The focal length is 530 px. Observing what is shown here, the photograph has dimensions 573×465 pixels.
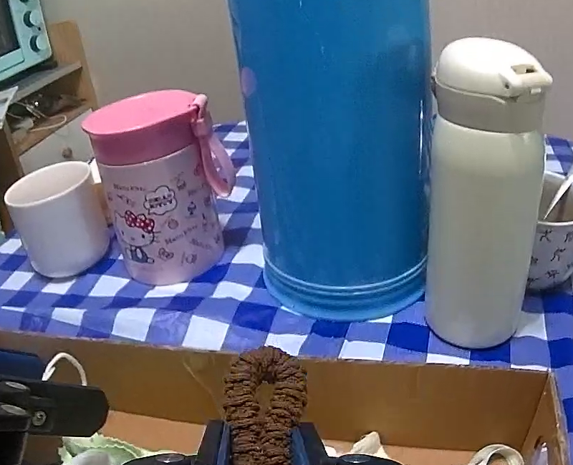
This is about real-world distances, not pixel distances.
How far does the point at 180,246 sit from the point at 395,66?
21.5 cm

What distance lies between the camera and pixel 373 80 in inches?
11.57

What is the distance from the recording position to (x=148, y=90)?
3.928 feet

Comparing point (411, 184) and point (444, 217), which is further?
point (411, 184)

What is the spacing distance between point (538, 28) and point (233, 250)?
78.2 cm

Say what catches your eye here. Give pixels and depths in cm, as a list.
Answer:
- brown scrunchie [262, 442]: 13.2 cm
- open cardboard box [491, 378]: 22.8 cm

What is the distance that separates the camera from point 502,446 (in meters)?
0.244

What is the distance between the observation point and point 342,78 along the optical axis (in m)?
0.292

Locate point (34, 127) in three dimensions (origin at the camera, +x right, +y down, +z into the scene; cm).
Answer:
(-56.2, -25.2, 110.1)

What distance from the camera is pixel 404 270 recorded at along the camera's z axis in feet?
1.183

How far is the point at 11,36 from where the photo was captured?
1.050 metres

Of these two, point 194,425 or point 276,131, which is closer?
point 194,425

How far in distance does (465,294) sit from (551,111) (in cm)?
80.5

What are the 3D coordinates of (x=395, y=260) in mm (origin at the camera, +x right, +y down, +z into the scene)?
(73, 18, 355)

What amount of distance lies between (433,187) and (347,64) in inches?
3.40

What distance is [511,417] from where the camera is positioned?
0.237 metres

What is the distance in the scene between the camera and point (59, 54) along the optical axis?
1176 mm
